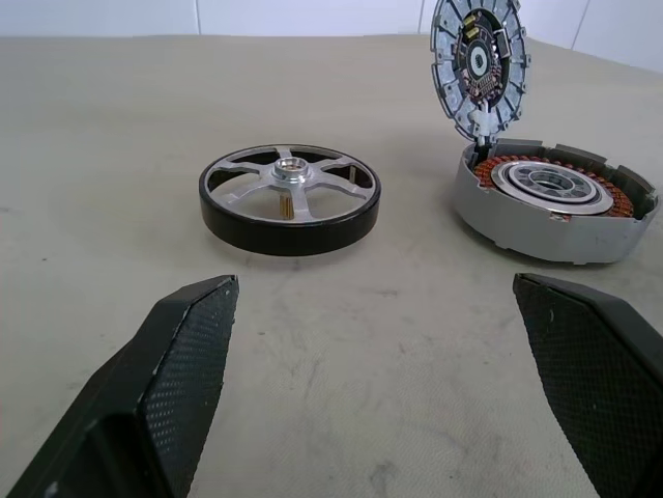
From this vantage point, how far off is the point at 622,250 in millimetres? It's roughly 207 mm from the lens.
Which is farther out, the point at 543,181 or the point at 122,286? It would be the point at 543,181.
how far the point at 616,205 from the point at 622,250
Give it in millimetres. Around 24 mm.
